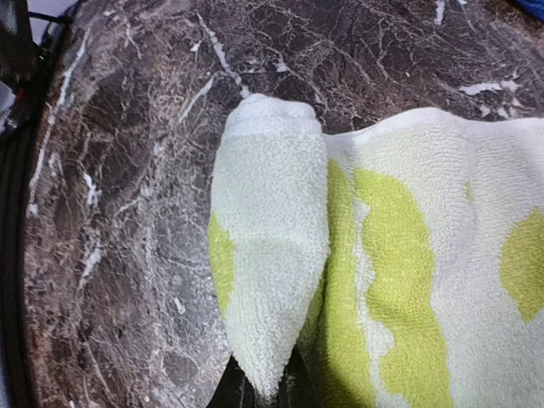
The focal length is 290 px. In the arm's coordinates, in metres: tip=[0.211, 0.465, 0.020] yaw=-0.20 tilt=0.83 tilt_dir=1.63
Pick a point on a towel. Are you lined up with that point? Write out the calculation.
Towel: pixel (380, 246)
Going straight down, the gripper lands at: (273, 348)
Gap right in the image: about 0.040 m
Gap up in the image: about 0.034 m
Image right, in the arm's axes = (cos(yaw), sin(yaw)) = (cos(-0.20), sin(-0.20)) = (0.980, -0.199)
Image up, in the arm's axes = (-sin(yaw), cos(yaw)) = (0.199, 0.980)
Move = gap right * image right + gap up * image up = 0.040 * (0.980, -0.199) + 0.034 * (0.199, 0.980) = (0.046, 0.025) m
Target = tip + move = (0.211, 0.465) + (0.046, 0.025) = (0.257, 0.490) m
Length of the move = sqrt(0.046^2 + 0.025^2) = 0.052 m
Lined up (within 0.02 m)? 0.052 >= 0.02, so no
